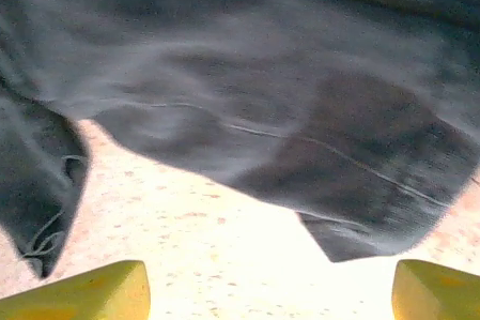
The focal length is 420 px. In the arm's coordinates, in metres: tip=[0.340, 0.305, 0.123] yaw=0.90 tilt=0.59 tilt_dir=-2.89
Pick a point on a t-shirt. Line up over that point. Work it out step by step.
T-shirt: at (242, 69)
Going straight down, the gripper lands at: (367, 191)
Offset right in the picture ≈ -0.047 m
Offset up in the picture ≈ 0.048 m
Picture right, in the arm's axes = (cos(yaw), sin(yaw)) = (cos(0.90), sin(0.90)) = (0.622, 0.783)
Picture up, in the arm's axes = (-sin(yaw), cos(yaw)) = (-0.783, 0.622)
Move = offset right · picture right + offset up · picture up = -0.047 · (0.622, 0.783) + 0.048 · (-0.783, 0.622) = (-0.067, -0.007) m
Target = tip + move = (0.340, 0.305) + (-0.067, -0.007) = (0.273, 0.298) m
Distance to move = √((-0.067)² + (-0.007)²) = 0.067 m
Lined up to begin with (within 0.02 m)? 0.067 ≥ 0.02, so no
